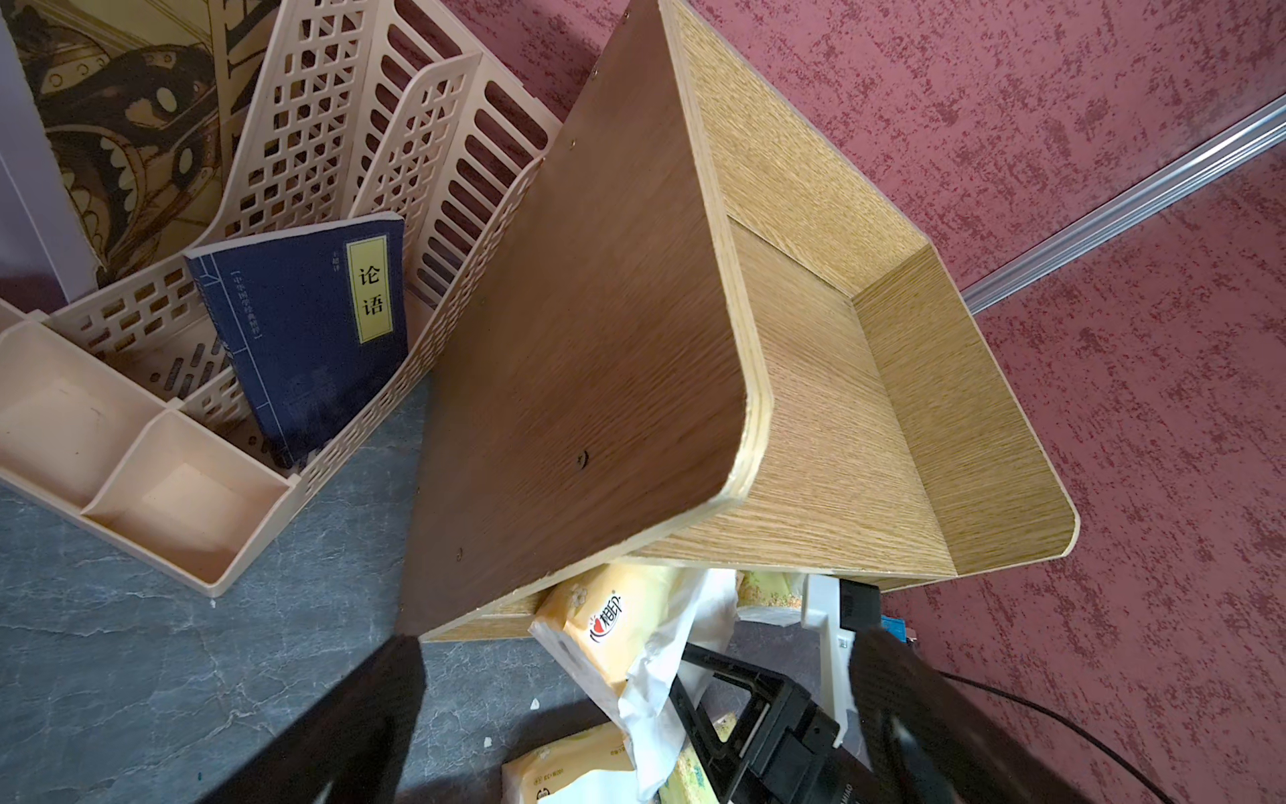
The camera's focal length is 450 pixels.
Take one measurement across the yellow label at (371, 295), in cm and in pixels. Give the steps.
Actual size ≈ 8.5 cm
Edges: (366, 239), (376, 337)
Size in pixels = √((376 − 366)² + (337 − 239)²) = 99 px
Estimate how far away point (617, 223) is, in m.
0.20
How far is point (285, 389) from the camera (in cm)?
34.9
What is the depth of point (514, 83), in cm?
34.6
